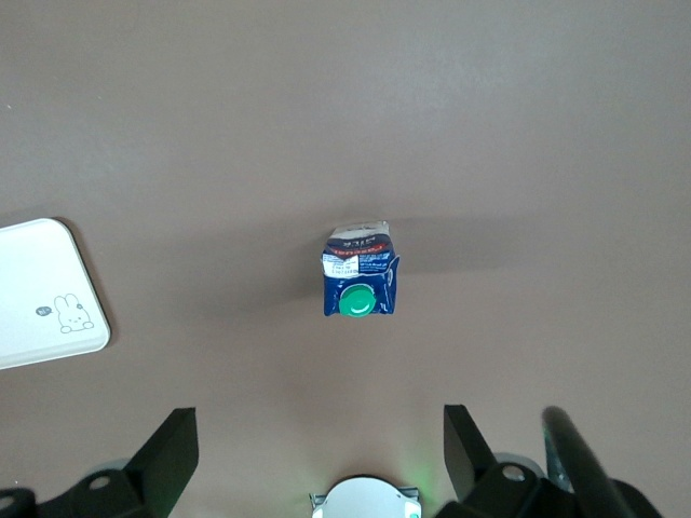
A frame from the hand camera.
[request] Based on this photo, what's the distance between the point at [70, 195] and the point at [137, 463], in centimetres?
[reply] About 63 cm
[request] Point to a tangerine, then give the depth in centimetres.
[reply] Not in view
[request] How far does the camera sit from the milk, in centimetres?
[reply] About 39 cm
[request] camera to the tray distance pls
Answer in centimetres.
[reply] About 65 cm
